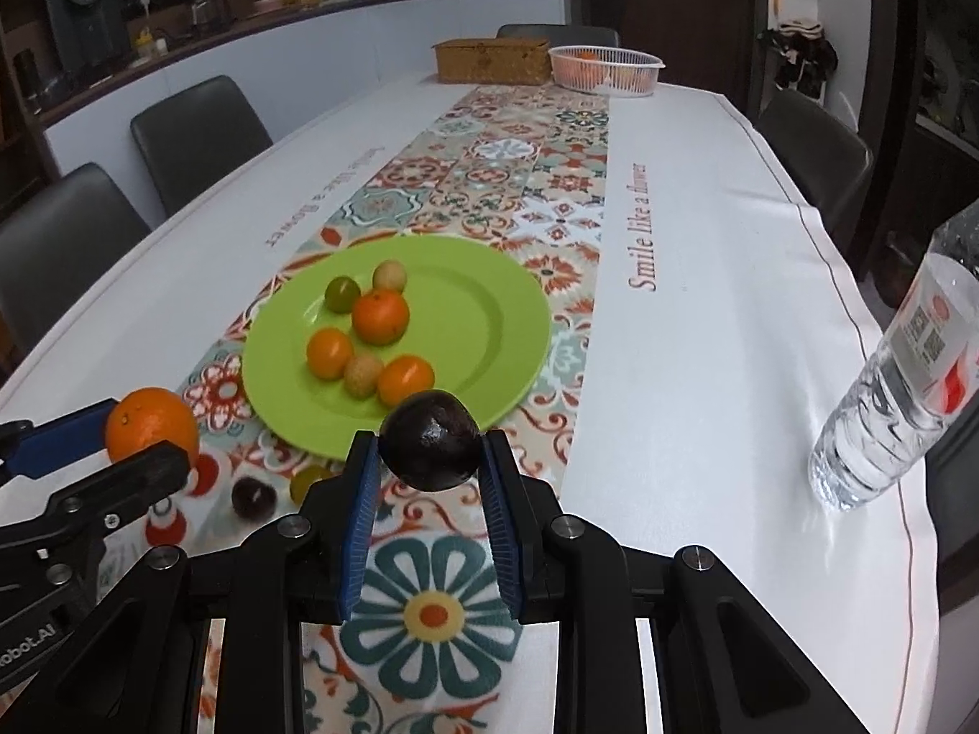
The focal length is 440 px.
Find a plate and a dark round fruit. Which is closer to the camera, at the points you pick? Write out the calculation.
Plate: pixel (480, 313), depth ≈ 32.3 cm
Dark round fruit: pixel (428, 439), depth ≈ 11.1 cm
Compare the depths: 11.1 < 32.3
Closer: dark round fruit
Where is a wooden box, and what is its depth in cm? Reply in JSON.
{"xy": [464, 60], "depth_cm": 87.9}
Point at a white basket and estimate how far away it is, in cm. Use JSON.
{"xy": [592, 70], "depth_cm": 73.4}
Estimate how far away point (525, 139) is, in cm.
59.2
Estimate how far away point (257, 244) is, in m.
0.46
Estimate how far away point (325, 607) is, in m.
0.06
